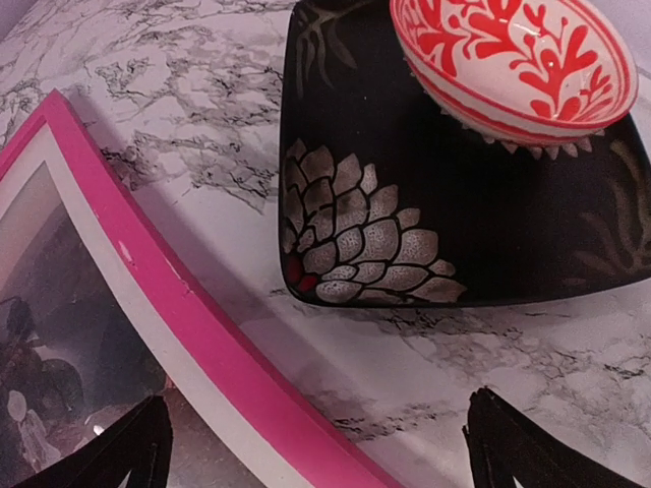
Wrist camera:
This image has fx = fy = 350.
Quick one: in the hand's frame, is the red-and-white patterned bowl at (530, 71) up or down from the tool line, and how far, in cm? Positive means down.
Answer:
-10.4
Tell me how far the end effector's fingertips are from the dark patterned plate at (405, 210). I need it in cm.
Answer:
9.6
Exercise: find the lateral displacement from the fingertips to the red-and-white patterned bowl. I need it in cm. Positive means right.
Answer:
11.4
